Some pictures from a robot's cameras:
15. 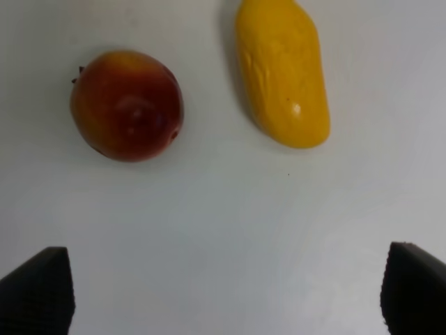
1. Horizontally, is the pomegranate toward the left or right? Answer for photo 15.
left
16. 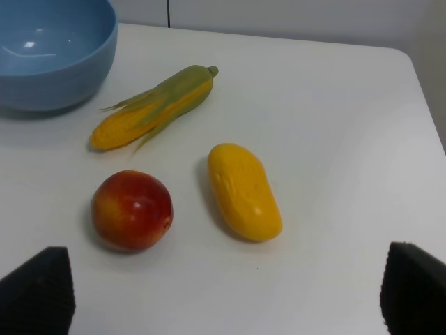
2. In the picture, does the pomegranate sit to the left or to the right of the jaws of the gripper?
left
